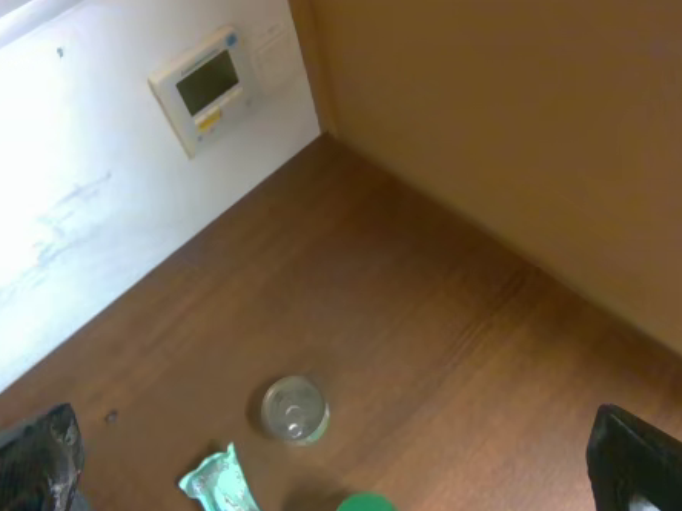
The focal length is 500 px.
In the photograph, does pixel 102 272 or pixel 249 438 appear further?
pixel 102 272

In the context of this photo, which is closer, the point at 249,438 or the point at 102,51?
the point at 102,51

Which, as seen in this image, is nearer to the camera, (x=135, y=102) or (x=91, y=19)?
(x=91, y=19)

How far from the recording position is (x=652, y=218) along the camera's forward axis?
19.05 inches

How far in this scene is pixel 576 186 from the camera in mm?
525

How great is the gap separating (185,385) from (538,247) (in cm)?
48.8

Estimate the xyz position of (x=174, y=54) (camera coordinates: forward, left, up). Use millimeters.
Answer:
(560, 189, 229)

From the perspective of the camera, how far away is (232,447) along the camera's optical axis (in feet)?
1.847

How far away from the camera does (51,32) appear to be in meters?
0.462

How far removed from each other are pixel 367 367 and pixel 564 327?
9.80 inches

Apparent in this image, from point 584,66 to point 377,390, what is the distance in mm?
409

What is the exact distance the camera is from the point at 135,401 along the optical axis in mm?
637

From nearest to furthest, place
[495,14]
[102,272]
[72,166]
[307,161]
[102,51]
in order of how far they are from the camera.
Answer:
[495,14] → [102,51] → [72,166] → [102,272] → [307,161]

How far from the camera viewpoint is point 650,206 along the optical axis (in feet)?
1.560

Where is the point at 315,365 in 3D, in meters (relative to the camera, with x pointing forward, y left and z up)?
(0.634, 0.032, -0.140)

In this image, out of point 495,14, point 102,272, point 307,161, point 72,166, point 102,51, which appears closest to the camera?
point 495,14

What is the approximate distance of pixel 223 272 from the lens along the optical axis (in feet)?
2.384

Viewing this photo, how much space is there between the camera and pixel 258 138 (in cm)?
74.4

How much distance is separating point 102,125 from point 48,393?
0.367 meters

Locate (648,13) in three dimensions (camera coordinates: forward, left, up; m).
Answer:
(0.361, -0.226, 0.178)

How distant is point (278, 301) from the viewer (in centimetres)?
69.0

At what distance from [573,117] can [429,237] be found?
0.927 ft

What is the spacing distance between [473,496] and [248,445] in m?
0.260
